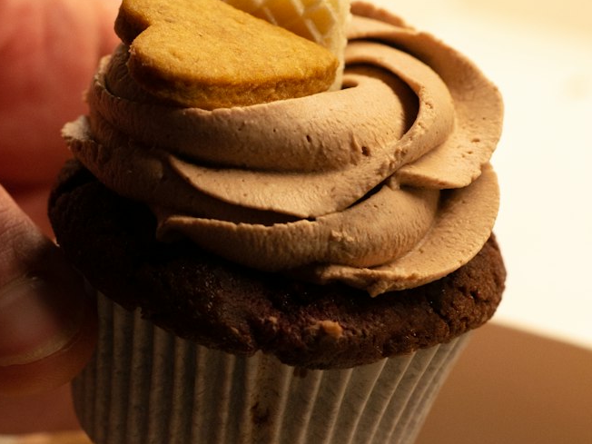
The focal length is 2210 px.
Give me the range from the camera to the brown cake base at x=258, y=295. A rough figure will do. The depth is 33 cm.
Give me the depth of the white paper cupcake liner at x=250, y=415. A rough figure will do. Maybe 35 cm.
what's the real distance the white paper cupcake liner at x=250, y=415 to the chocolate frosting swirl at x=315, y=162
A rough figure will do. About 5 cm apart.
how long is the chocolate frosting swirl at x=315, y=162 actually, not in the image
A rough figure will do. That's around 6 cm.
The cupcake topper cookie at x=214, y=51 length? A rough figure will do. I'd say 3 cm.
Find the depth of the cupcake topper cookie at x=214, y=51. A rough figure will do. Looks like 33 cm.
